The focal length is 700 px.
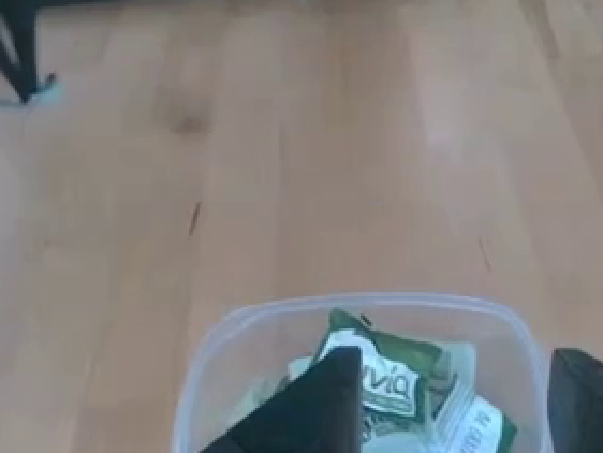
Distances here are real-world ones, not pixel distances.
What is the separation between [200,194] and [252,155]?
44mm

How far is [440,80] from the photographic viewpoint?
1.601 feet

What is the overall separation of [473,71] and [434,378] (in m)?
0.280

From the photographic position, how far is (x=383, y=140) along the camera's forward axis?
45.1 centimetres

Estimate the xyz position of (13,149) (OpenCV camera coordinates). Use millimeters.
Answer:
(-192, -51, 506)

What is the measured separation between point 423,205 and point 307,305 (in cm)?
12.5

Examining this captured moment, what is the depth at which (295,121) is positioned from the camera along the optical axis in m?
0.480

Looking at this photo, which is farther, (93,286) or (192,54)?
(192,54)

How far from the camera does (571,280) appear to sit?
0.347 meters

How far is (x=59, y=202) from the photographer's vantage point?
0.457 m

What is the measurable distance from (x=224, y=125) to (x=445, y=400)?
0.909 ft

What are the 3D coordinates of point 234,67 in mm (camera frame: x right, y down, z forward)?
(-47, -117, 537)

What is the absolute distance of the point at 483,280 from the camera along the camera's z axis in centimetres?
35.7

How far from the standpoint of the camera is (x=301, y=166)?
1.459 feet

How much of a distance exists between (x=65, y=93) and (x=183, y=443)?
13.68 inches

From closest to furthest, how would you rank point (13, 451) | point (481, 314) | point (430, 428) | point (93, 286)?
1. point (430, 428)
2. point (481, 314)
3. point (13, 451)
4. point (93, 286)

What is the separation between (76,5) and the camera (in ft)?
2.116

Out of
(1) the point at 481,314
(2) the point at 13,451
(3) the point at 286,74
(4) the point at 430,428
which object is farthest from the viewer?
(3) the point at 286,74

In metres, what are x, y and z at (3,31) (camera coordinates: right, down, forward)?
(-0.171, -0.112, 0.438)

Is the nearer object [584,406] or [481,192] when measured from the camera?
[584,406]

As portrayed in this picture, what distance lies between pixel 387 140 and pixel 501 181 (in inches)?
3.22

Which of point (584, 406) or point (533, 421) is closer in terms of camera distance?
point (584, 406)

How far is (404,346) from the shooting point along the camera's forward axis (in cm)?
29.0
